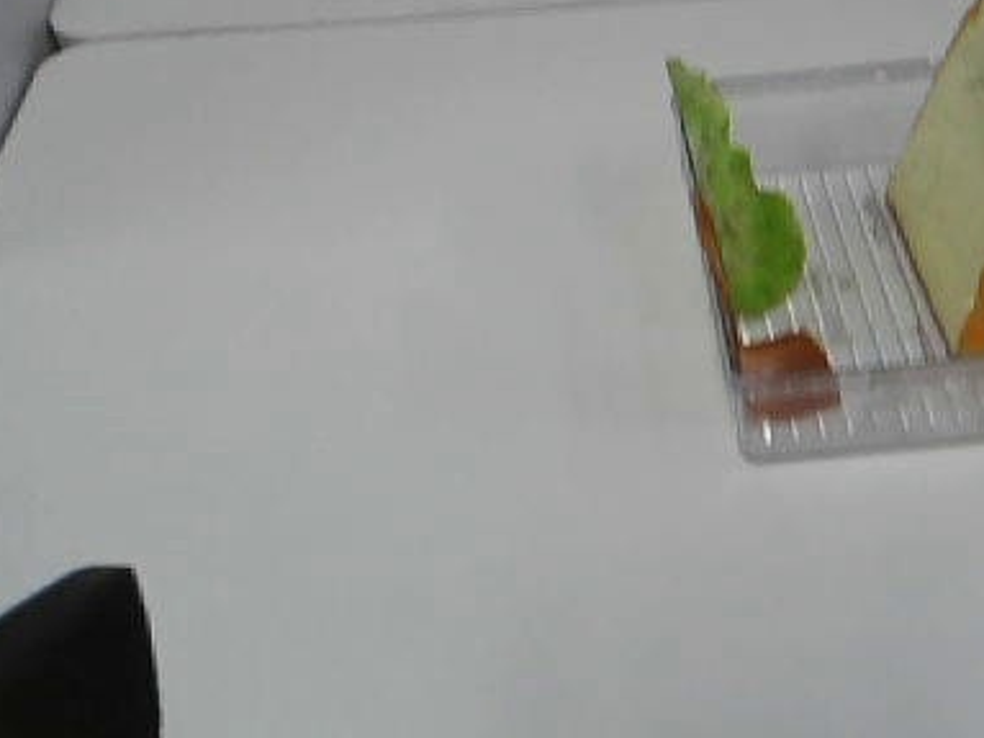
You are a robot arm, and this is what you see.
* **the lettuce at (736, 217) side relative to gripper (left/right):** right
